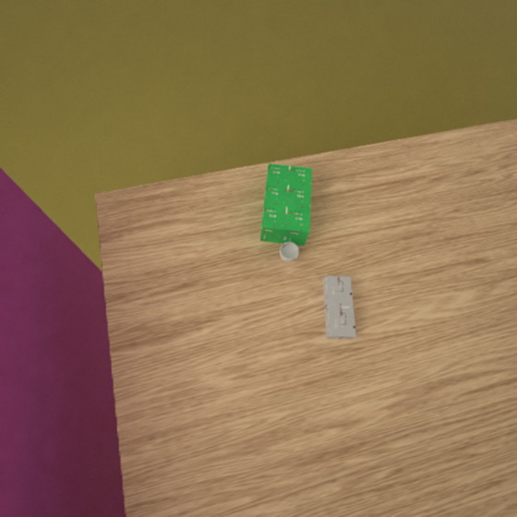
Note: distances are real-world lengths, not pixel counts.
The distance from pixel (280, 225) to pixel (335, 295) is 17.6 cm.
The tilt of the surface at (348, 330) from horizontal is 0°.
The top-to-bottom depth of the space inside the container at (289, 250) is 1.6 cm.
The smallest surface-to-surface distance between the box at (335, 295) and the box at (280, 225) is 8.4 cm.
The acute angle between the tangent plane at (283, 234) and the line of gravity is 1°.
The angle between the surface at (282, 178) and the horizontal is 0°.
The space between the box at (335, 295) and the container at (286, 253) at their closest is 7.0 cm.
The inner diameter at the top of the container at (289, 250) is 3.7 cm.
